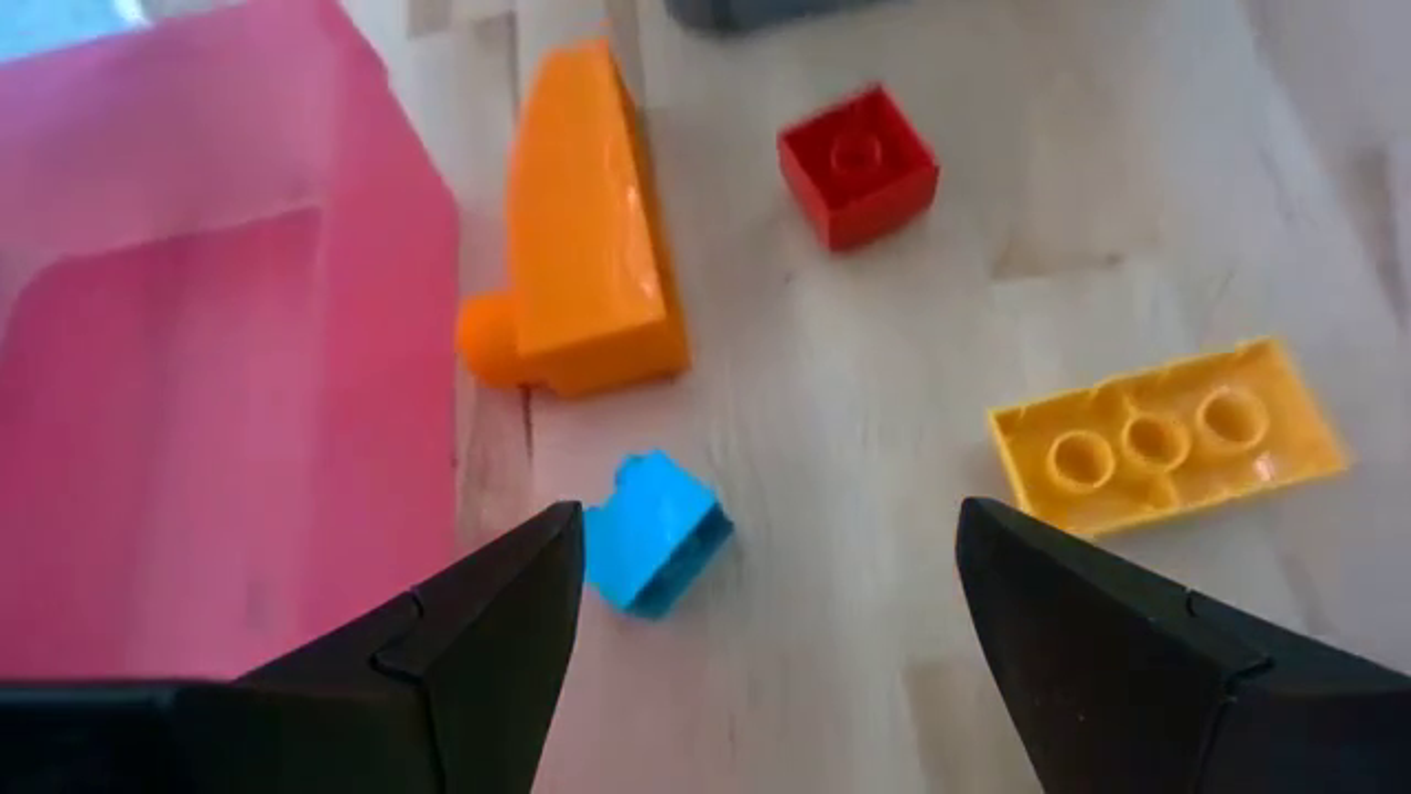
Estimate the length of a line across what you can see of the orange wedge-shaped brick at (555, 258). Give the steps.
Physical span ≈ 8.4 cm
Endpoints: (522, 103), (585, 394)
Apparent span = √((585 - 522)² + (394 - 103)²) = 298 px
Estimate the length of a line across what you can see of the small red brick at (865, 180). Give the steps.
Physical span ≈ 3.7 cm
Endpoints: (829, 109), (892, 232)
Apparent span = √((892 - 829)² + (232 - 109)²) = 138 px
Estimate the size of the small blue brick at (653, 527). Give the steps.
Physical span ≈ 3.2 cm
Endpoints: (601, 596), (693, 477)
Apparent span = √((693 - 601)² + (596 - 477)²) = 150 px
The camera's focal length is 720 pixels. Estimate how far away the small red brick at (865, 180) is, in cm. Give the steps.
Depth = focal length × physical span / apparent span = 720 × 3.7 / 138 = 19.3 cm
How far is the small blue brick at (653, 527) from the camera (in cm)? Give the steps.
Depth = focal length × physical span / apparent span = 720 × 3.2 / 150 = 15.4 cm
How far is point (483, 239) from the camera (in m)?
0.226
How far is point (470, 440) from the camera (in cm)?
20.4
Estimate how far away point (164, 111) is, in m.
0.201
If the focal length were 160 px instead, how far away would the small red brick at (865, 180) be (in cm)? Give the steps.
Depth = focal length × physical span / apparent span = 160 × 3.7 / 138 = 4.3 cm
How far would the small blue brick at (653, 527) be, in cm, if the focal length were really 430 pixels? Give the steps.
Depth = focal length × physical span / apparent span = 430 × 3.2 / 150 = 9.2 cm
